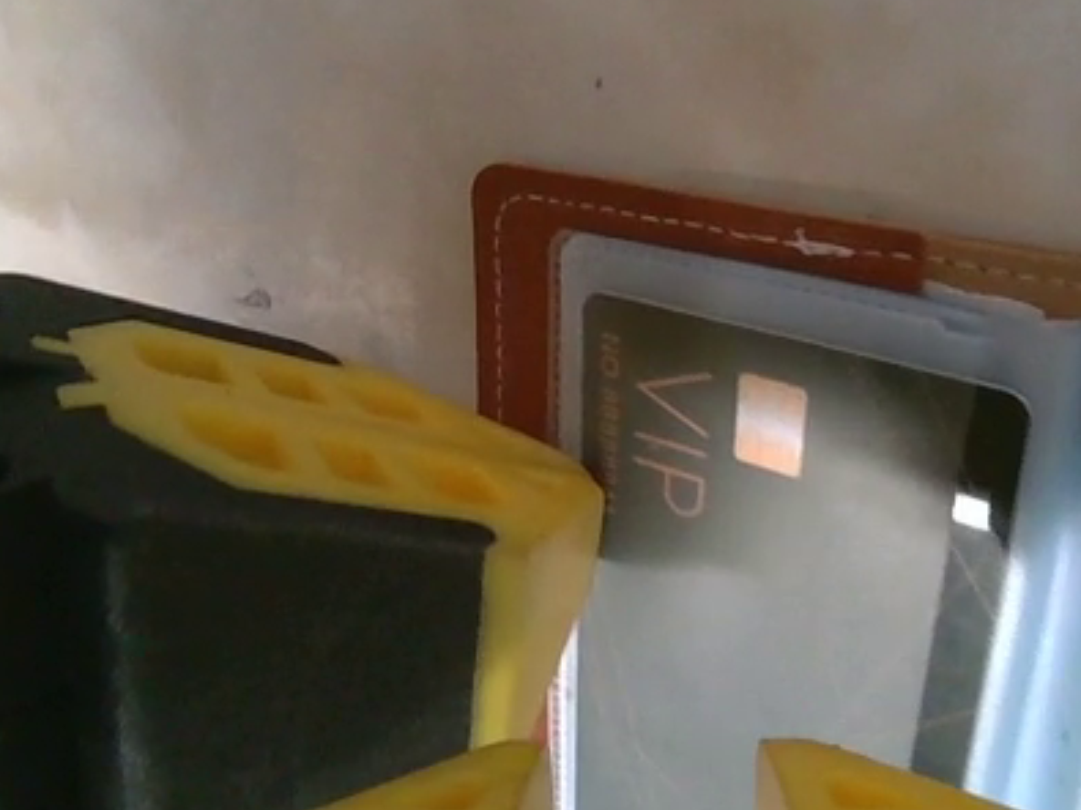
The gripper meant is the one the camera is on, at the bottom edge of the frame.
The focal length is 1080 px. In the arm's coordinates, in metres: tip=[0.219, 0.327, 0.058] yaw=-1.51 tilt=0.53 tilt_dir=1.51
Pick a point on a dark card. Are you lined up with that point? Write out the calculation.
Dark card: at (800, 589)
Spot straight below the gripper: (812, 590)
Offset right in the image ~ -0.001 m
Offset up in the image ~ -0.001 m
Image right, in the arm's axes = (cos(yaw), sin(yaw)) = (cos(-1.51), sin(-1.51)) = (0.061, -0.998)
Image up, in the arm's axes = (-sin(yaw), cos(yaw)) = (0.998, 0.061)
Move = offset right * image right + offset up * image up = -0.001 * (0.061, -0.998) + (-0.001) * (0.998, 0.061) = (-0.001, 0.001) m
Goal = tip + move = (0.219, 0.327) + (-0.001, 0.001) = (0.218, 0.328) m
Length of the move = sqrt((-0.001)**2 + 0.001**2) = 0.001 m
Lined up (within 0.02 m)? 0.001 < 0.02, so yes
